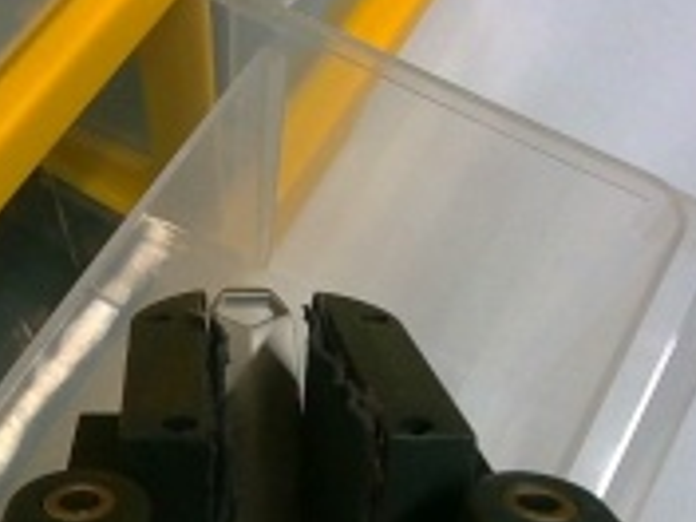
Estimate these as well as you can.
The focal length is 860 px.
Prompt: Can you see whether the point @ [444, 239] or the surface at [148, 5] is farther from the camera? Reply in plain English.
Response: Probably the point @ [444, 239].

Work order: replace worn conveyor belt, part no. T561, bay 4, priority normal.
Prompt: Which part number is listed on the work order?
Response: T561

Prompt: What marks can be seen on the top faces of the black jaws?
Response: There are small round dark holes on them.

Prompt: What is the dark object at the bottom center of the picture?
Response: It is a black two-fingered gripper.

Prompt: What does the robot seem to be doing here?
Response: Reaching into or over a container

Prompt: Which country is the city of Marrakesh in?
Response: Morocco

